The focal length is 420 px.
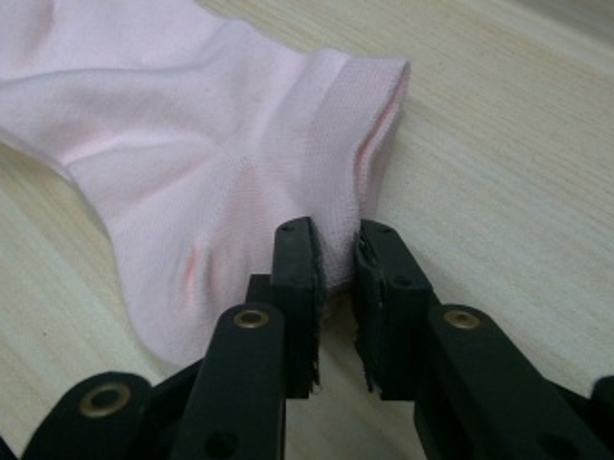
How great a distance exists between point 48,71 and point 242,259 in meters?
0.104

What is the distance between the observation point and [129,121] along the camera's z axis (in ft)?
0.359

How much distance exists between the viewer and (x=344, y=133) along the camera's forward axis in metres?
0.096

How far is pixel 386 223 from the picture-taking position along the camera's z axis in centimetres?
11.9

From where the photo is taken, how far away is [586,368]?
10.2 cm

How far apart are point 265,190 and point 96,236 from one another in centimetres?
6.1

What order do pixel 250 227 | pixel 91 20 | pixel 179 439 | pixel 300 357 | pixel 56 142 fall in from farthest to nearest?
pixel 91 20
pixel 56 142
pixel 250 227
pixel 300 357
pixel 179 439

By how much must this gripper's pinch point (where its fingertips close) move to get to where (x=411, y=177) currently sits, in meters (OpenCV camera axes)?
(0.024, -0.022, 0.010)

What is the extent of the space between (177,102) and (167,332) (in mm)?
57

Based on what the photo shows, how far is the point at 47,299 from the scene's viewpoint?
0.392ft

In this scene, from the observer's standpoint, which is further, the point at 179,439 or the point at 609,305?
the point at 609,305

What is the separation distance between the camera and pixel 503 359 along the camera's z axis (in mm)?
59

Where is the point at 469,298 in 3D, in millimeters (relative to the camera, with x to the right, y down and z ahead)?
(42, 18, 110)

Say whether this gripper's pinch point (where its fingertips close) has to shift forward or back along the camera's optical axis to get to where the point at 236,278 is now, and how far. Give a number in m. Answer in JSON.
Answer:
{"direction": "back", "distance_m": 0.020}

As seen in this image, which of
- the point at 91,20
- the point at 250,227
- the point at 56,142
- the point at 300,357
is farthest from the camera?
the point at 91,20

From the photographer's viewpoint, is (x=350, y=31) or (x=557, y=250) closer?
(x=557, y=250)

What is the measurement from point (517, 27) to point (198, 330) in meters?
0.136

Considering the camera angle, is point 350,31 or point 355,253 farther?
point 350,31

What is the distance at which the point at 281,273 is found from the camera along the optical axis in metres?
0.075

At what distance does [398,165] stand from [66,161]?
0.099 m

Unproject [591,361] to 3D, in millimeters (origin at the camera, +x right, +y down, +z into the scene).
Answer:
(69, 32, 102)

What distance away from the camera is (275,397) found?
0.172 feet

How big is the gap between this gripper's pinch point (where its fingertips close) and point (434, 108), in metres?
0.058

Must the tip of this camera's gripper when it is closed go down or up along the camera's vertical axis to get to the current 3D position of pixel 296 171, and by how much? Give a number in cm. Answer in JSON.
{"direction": "up", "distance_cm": 2.0}

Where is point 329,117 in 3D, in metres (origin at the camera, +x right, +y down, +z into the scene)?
(0.005, -0.026, 0.098)

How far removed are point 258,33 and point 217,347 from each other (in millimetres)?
98

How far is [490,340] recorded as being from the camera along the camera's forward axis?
0.063 meters
